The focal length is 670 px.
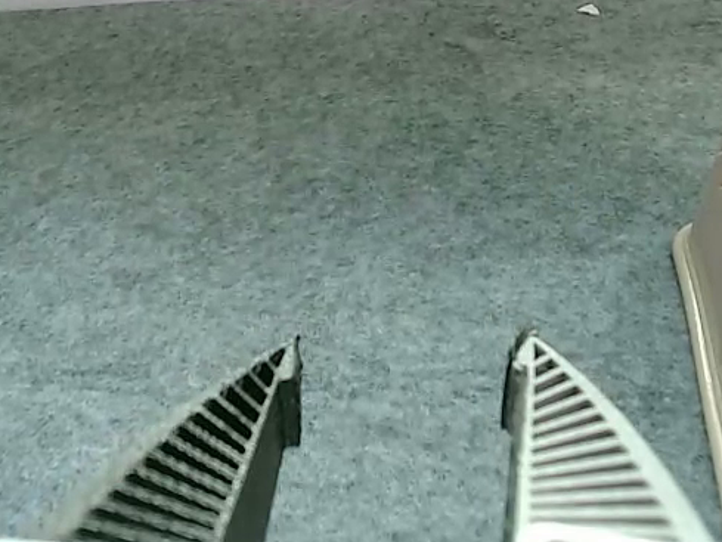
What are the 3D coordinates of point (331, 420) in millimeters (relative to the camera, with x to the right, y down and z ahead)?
(-10, 49, 219)

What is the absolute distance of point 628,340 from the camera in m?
0.230

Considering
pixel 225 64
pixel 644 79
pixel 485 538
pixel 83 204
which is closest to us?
pixel 485 538

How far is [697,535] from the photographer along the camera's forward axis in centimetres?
7.9

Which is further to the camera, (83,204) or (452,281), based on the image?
(83,204)

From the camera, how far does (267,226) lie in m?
0.283

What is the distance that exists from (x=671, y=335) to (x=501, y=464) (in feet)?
0.249

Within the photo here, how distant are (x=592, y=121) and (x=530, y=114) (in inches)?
1.09

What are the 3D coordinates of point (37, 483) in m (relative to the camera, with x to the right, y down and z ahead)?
(-0.104, 0.068, 0.213)

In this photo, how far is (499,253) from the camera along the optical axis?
26.1 cm

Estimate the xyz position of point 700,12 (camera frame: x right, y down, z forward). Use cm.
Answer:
(18.2, -13.9, 36.2)

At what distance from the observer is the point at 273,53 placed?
1.231 feet

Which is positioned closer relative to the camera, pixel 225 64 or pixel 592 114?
pixel 592 114

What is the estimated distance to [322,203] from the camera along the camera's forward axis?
28.9cm

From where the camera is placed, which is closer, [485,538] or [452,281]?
[485,538]

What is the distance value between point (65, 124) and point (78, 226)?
0.085 meters

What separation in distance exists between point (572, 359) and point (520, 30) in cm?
21.5

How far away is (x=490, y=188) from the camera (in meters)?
0.286

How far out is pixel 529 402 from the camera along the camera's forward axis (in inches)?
4.14

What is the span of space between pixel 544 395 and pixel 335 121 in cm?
24.3

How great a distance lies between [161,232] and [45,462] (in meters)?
0.106

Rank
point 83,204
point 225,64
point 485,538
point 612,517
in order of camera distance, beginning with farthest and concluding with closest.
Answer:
point 225,64, point 83,204, point 485,538, point 612,517

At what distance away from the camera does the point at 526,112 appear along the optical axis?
12.53 inches
